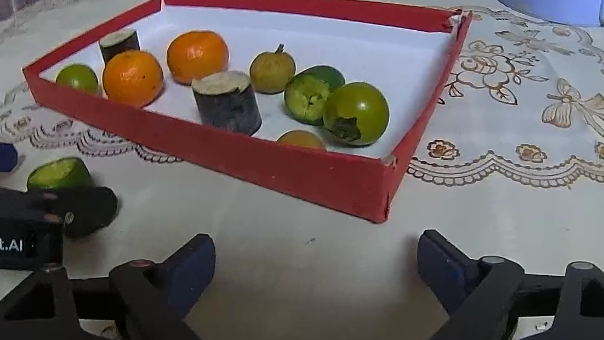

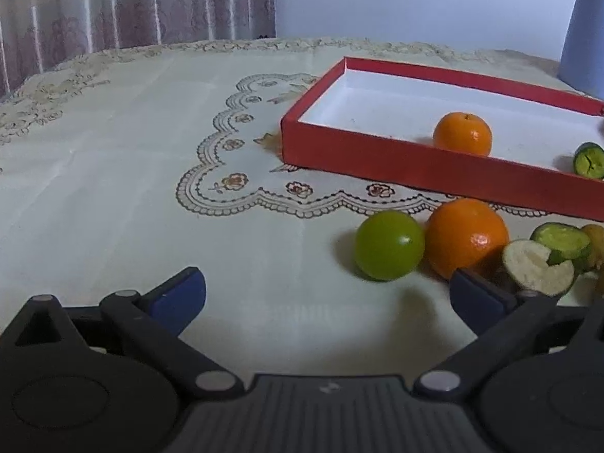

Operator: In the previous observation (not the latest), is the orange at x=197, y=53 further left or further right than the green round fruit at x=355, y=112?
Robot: left
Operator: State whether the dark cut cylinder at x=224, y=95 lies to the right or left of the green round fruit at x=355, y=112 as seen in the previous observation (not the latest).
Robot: left
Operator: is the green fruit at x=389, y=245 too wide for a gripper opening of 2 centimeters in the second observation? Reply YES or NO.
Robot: YES
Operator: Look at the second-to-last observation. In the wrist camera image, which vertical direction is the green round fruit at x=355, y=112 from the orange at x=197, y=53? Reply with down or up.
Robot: down
